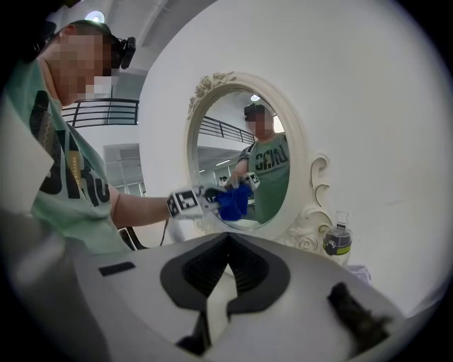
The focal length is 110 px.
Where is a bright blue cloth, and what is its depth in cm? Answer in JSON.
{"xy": [233, 200], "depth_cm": 33.8}
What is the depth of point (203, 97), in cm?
36.2
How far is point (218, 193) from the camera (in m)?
0.356
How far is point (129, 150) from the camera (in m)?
1.972
